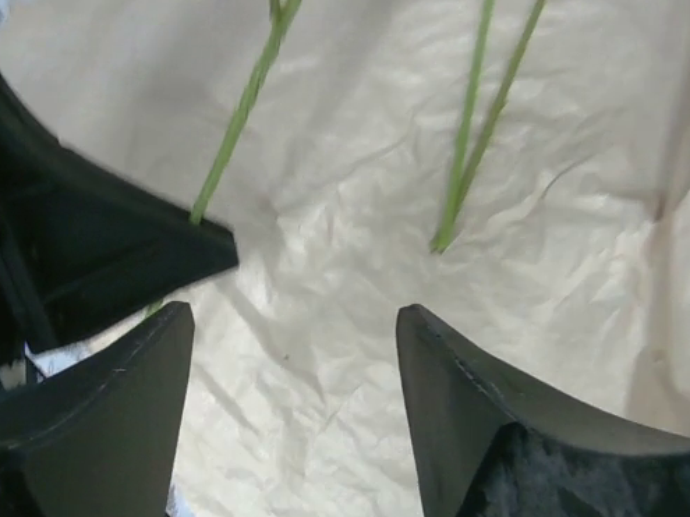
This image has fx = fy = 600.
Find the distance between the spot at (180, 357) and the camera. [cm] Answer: 13.2 cm.
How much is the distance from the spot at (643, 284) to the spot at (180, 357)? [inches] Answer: 10.0 in.
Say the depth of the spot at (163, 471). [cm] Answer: 11.7 cm.
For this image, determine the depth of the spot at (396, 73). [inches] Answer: 14.2 in.
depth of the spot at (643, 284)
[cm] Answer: 30.9 cm.
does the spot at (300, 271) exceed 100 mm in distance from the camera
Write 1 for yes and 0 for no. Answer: 1
